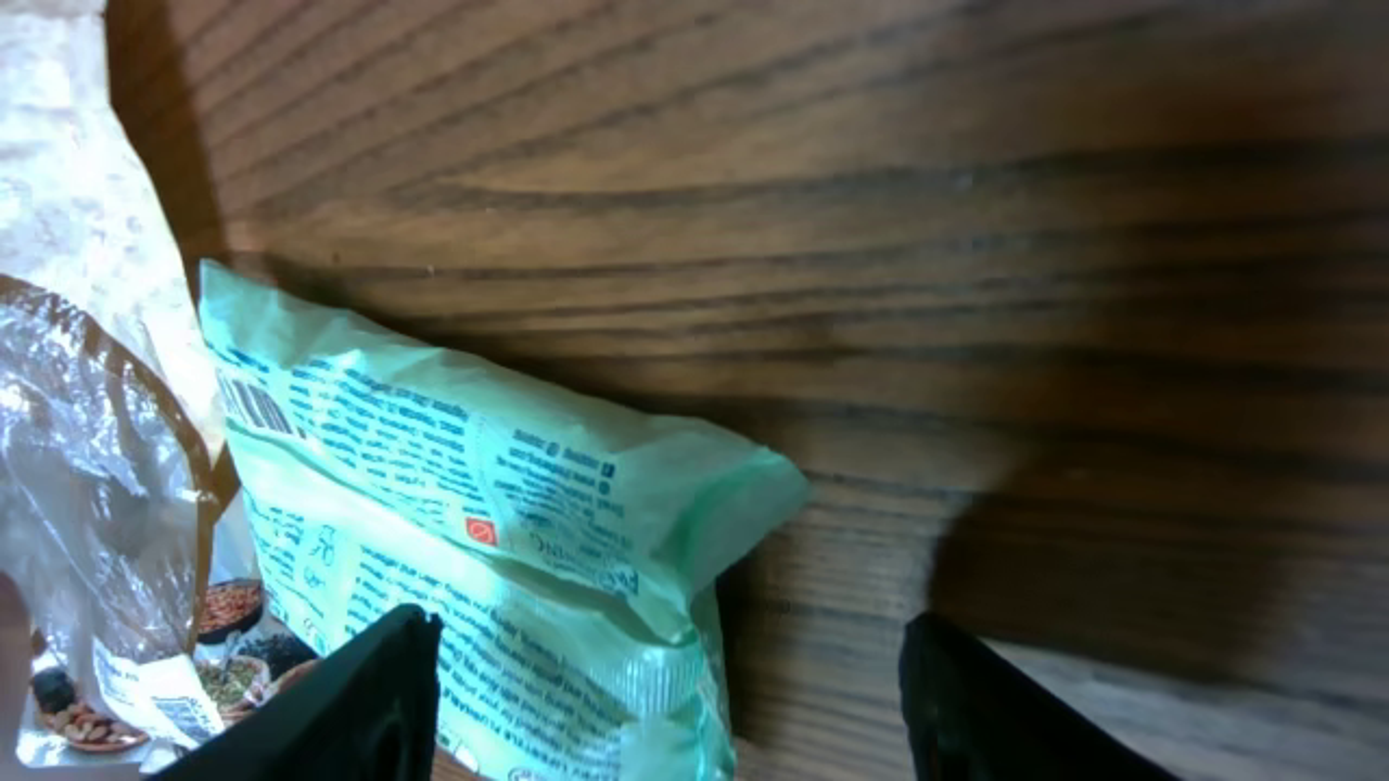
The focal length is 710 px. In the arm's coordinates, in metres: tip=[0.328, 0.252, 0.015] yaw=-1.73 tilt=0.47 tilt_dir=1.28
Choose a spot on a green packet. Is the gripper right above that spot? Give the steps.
Green packet: pixel (465, 491)
Going straight down, the gripper lands at: (686, 645)
Gap right in the image ≈ -0.036 m
Gap up in the image ≈ 0.015 m
Image right, in the arm's axes = (cos(yaw), sin(yaw)) = (cos(-1.73), sin(-1.73)) = (-0.159, -0.987)
Image up, in the arm's axes = (-sin(yaw), cos(yaw)) = (0.987, -0.159)
Move = gap right * image right + gap up * image up = -0.036 * (-0.159, -0.987) + 0.015 * (0.987, -0.159) = (0.021, 0.033) m
New position = tip + move = (0.328, 0.252) + (0.021, 0.033) = (0.349, 0.285) m
Distance to move = sqrt(0.021^2 + 0.033^2) = 0.039 m
Lined up (within 0.02 m)? 0.039 >= 0.02, so no
